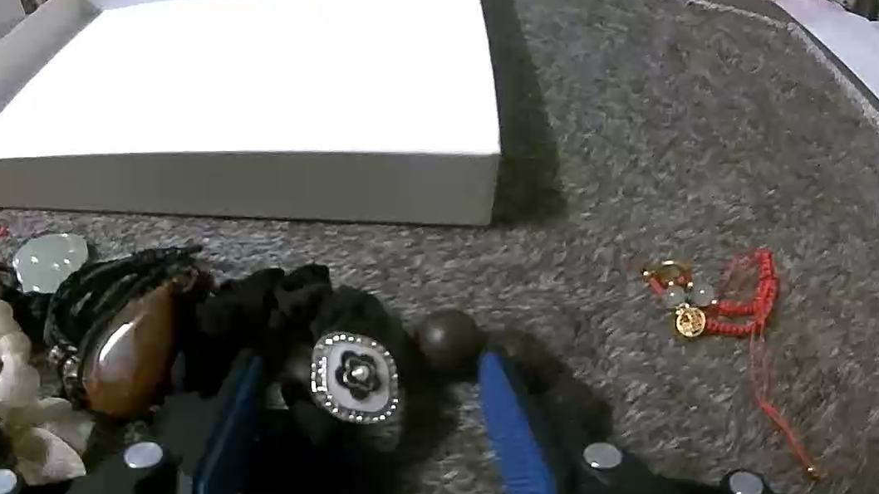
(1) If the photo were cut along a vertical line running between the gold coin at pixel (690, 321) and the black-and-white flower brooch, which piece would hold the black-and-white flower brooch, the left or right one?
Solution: Left.
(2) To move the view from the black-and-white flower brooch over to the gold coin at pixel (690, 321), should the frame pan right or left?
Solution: Right.
